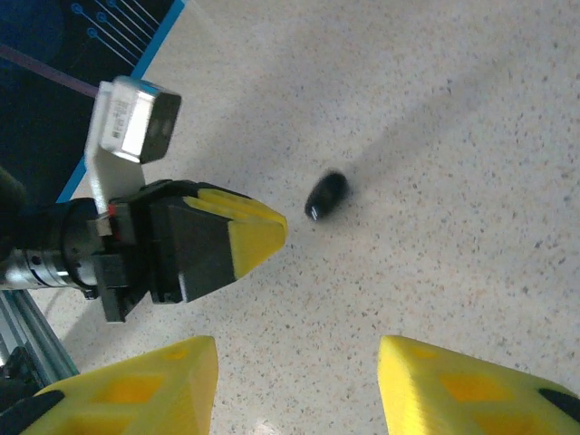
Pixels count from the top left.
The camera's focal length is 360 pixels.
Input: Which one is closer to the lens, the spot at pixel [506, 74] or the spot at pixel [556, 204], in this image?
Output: spot at pixel [556, 204]
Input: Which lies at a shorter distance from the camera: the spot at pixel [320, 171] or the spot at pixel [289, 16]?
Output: spot at pixel [320, 171]
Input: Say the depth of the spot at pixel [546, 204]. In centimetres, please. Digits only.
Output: 23.9
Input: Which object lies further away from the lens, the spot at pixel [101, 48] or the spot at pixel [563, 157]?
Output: spot at pixel [101, 48]
